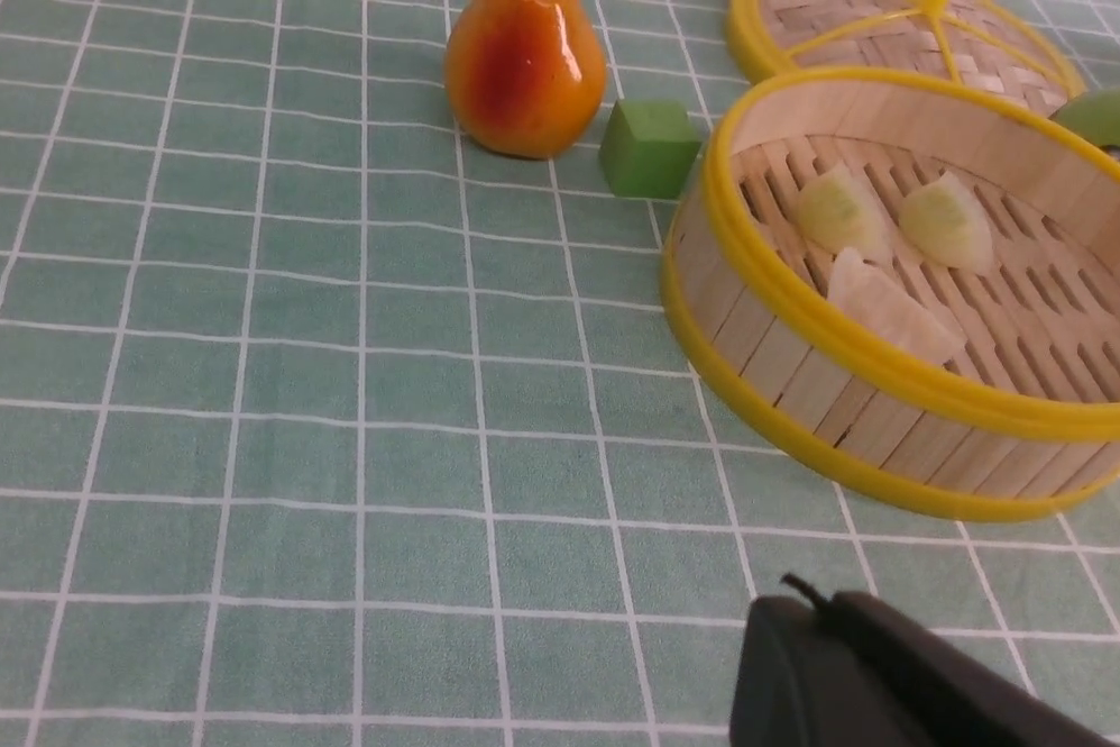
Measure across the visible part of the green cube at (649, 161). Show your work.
Physical size ~ 4.7 cm
Endpoints: (647, 197), (653, 100)
Size in pixels = sqrt((653 - 647)**2 + (197 - 100)**2) = 97 px
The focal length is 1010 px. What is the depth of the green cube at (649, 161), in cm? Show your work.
Depth = focal length * physical size / size in pixels = 1010 * 4.7 / 97 = 48.9 cm
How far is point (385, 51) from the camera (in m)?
0.565
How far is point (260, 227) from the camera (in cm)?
45.9
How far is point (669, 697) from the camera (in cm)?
34.0
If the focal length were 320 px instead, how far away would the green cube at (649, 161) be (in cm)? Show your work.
Depth = focal length * physical size / size in pixels = 320 * 4.7 / 97 = 15.5 cm
